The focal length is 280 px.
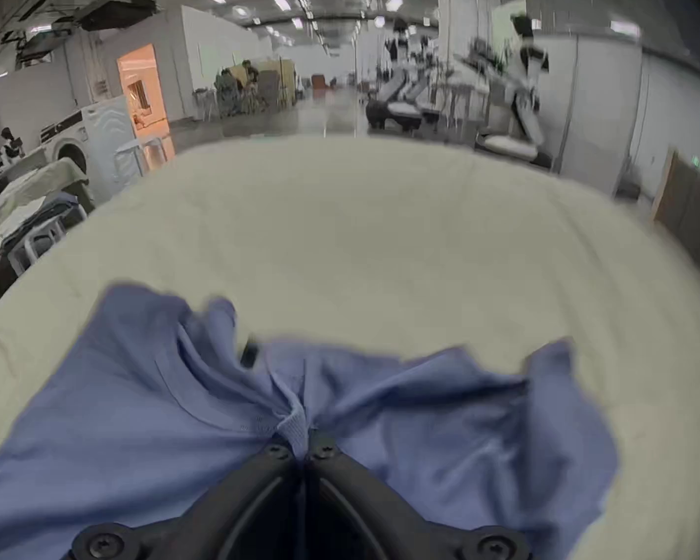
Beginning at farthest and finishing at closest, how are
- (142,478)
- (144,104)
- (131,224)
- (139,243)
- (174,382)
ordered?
1. (144,104)
2. (131,224)
3. (139,243)
4. (174,382)
5. (142,478)

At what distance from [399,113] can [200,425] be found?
3.88 m

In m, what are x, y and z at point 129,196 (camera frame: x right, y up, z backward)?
(-0.450, 0.194, -0.452)

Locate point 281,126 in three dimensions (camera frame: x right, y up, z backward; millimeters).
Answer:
(-1020, 2536, -4080)

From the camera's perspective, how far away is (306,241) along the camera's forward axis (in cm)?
28.6

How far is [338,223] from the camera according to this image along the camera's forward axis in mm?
319

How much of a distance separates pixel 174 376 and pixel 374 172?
0.45 m

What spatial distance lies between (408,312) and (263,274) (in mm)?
128

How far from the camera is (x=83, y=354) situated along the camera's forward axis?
136mm

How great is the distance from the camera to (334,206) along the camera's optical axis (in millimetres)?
357

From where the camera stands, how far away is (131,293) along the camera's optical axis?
18.3 cm

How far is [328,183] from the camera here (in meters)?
0.43

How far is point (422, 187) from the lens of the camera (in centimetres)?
43.7

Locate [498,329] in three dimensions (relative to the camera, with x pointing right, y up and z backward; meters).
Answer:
(0.120, -0.036, -0.205)

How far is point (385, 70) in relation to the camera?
10.140ft

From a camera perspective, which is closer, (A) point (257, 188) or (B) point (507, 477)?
(B) point (507, 477)

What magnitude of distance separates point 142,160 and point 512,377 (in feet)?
7.81

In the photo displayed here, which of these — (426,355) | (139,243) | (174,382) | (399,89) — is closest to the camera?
(174,382)

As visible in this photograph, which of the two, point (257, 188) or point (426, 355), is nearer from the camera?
point (426, 355)

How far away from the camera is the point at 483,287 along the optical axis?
244mm

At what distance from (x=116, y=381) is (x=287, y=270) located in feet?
0.55

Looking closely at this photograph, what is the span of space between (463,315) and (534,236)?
229 millimetres

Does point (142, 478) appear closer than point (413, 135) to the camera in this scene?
Yes
